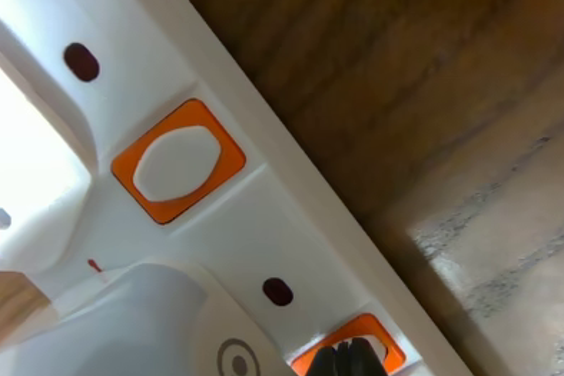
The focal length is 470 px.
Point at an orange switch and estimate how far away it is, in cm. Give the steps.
Location: (186, 156)
Opposite edges: (134, 198), (223, 127)
Size in pixels = √((223 - 134)² + (198 - 127)²) = 114 px
Physical size ≈ 2.2 cm
Depth = focal length × physical size / size in pixels = 470 × 2.2 / 114 = 9.1 cm
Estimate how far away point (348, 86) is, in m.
0.10
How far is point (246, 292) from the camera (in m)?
0.09
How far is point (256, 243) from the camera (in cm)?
9.0
